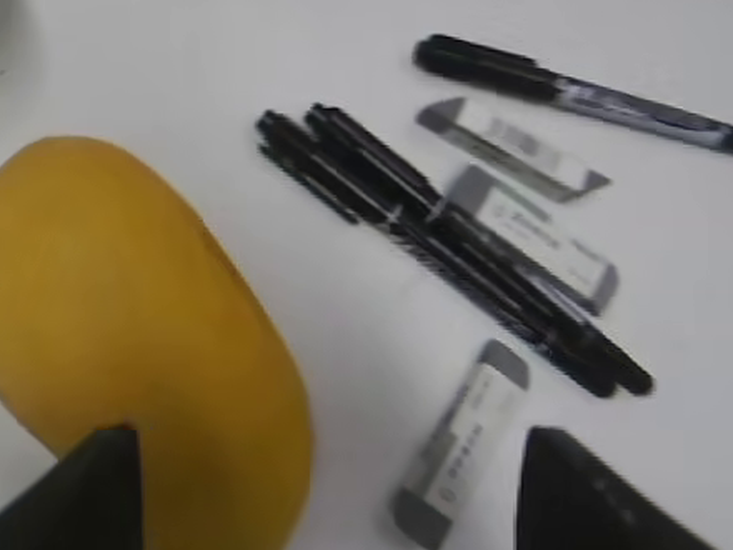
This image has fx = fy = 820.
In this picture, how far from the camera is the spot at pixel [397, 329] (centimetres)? Roughly 25.5 cm.
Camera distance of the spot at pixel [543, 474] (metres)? Roughly 0.108 m.
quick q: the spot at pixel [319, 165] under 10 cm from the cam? No.
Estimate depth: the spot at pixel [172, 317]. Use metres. Roughly 0.181 m.
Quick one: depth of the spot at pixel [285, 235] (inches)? Roughly 9.8 in.
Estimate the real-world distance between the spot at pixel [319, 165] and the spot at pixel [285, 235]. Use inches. Roughly 0.9 in.
